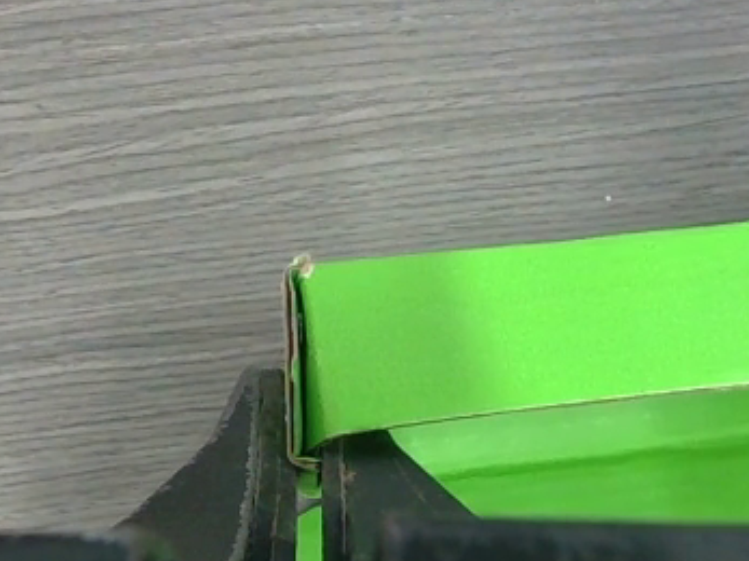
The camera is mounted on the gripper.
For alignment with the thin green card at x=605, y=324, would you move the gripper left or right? right
